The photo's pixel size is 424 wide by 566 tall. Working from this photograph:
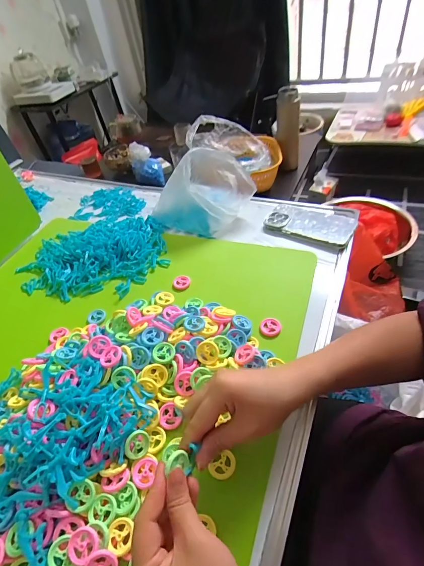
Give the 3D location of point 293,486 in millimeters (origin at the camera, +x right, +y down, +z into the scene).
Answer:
(85, 212, 338)

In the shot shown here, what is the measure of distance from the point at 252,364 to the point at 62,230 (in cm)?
50.2

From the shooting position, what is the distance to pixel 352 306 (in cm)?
89.4

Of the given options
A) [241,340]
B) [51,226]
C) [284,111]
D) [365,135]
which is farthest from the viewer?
[365,135]

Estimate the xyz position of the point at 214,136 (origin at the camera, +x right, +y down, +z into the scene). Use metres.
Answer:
(0.008, -0.435, 0.963)

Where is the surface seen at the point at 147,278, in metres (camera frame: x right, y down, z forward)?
(-0.114, -0.009, 0.576)

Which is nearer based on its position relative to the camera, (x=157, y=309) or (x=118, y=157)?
(x=157, y=309)

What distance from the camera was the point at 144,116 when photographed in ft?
5.971

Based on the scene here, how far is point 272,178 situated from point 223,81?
926mm

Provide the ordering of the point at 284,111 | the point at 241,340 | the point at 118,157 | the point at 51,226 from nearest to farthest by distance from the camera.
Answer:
1. the point at 241,340
2. the point at 51,226
3. the point at 284,111
4. the point at 118,157

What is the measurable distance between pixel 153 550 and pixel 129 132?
1206 millimetres

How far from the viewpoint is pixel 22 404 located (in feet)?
1.328

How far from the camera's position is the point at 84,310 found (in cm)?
54.2

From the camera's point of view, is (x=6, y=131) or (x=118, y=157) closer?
(x=118, y=157)

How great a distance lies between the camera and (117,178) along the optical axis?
1107mm

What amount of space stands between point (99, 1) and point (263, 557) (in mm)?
2198

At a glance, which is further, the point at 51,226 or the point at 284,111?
the point at 284,111

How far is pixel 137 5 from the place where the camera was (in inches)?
65.87

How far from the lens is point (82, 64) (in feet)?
5.140

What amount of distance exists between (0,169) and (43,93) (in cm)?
98.4

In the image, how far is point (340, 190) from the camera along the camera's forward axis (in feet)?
4.784

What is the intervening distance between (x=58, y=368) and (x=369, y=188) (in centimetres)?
145.9

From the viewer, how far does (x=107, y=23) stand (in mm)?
1718
